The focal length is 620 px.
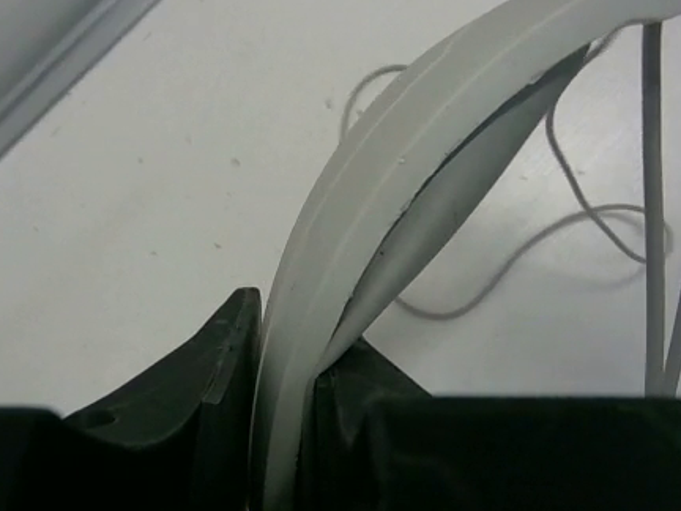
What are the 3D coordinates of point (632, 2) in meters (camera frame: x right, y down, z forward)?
(0.041, -0.036, 0.087)

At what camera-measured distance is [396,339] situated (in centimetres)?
45.9

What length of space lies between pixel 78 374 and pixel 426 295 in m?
0.279

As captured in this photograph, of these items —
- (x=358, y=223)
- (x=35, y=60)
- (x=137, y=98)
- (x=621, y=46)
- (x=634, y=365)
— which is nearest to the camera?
(x=358, y=223)

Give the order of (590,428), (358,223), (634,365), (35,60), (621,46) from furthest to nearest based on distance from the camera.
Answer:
(35,60) → (621,46) → (634,365) → (358,223) → (590,428)

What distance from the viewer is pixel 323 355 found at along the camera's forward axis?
9.5cm

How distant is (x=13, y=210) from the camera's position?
51.0 centimetres

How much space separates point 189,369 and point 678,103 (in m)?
0.482

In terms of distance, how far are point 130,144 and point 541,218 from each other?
336mm

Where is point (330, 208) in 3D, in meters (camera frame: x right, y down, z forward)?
(-0.002, -0.008, 0.100)

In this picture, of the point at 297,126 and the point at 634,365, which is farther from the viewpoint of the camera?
the point at 297,126

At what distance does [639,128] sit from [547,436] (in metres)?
0.494

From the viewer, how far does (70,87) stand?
1.742ft

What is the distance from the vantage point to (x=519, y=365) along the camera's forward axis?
0.447m

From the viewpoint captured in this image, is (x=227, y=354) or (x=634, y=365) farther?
(x=634, y=365)

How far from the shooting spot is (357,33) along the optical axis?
50.4 centimetres

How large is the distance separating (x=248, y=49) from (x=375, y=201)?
460mm

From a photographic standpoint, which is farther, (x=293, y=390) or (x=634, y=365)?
(x=634, y=365)

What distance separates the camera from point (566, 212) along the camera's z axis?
1.514 feet

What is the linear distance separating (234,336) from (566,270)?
389mm

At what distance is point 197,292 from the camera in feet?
1.578

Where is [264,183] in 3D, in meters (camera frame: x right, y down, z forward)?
(-0.062, -0.058, 0.491)

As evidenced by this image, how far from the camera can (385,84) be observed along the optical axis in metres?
0.494
